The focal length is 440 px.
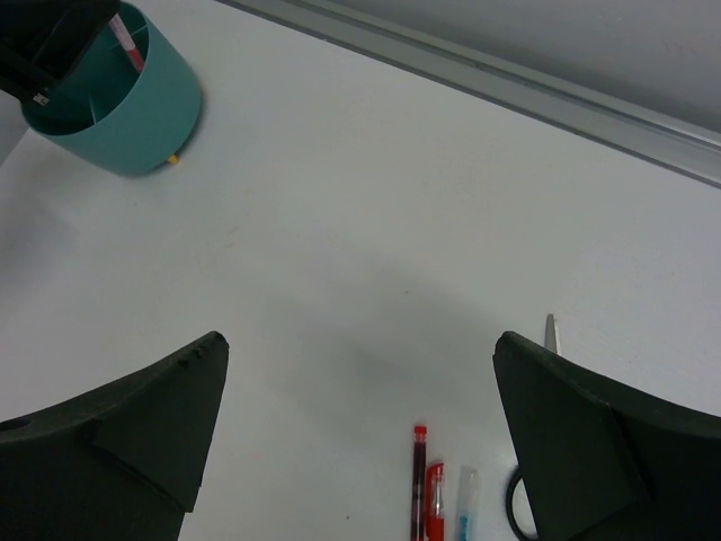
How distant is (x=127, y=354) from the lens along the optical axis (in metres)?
0.420

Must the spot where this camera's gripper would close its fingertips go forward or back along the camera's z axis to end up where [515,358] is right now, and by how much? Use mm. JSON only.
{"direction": "back", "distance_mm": 21}

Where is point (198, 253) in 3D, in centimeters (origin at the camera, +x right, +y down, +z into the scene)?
(-16.2, -2.0, 42.9)

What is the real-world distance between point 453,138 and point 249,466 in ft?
1.072

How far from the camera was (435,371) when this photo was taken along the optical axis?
34.1cm

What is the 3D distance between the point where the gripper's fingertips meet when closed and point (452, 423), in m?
0.210

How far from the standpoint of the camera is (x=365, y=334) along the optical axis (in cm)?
36.4

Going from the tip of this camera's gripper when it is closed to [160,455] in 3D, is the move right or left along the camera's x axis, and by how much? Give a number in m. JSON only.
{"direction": "left", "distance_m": 0.044}

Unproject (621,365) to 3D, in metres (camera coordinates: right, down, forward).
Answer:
(0.179, 0.065, 0.308)

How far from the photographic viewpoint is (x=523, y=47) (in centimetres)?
41.4

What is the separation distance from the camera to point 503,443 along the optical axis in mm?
315

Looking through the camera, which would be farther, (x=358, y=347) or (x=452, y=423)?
(x=358, y=347)

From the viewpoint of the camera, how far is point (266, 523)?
1.130 feet

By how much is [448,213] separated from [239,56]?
30.2cm

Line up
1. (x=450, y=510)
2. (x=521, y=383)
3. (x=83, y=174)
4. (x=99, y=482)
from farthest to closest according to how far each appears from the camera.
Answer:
(x=83, y=174)
(x=450, y=510)
(x=521, y=383)
(x=99, y=482)

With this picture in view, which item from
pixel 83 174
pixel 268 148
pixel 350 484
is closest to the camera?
pixel 350 484

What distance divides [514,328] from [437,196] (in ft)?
0.416

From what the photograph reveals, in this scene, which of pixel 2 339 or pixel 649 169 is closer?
pixel 649 169

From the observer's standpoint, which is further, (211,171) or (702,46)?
(211,171)

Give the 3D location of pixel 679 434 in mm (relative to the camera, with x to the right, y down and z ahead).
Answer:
(45, 23, 62)

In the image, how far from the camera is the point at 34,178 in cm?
51.7

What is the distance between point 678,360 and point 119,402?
34.0 cm

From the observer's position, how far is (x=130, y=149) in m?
0.416

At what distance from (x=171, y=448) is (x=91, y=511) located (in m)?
0.030

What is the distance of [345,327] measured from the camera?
370 mm

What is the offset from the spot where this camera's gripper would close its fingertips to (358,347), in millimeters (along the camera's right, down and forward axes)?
(-4, 37, 214)

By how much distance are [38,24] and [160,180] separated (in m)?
0.173
